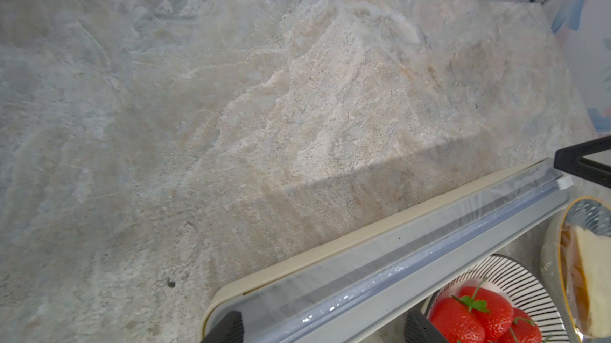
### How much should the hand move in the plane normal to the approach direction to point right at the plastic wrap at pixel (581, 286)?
28.8 centimeters right / 12.5 centimeters down

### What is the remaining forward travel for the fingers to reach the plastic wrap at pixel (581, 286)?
about 12.5 centimeters

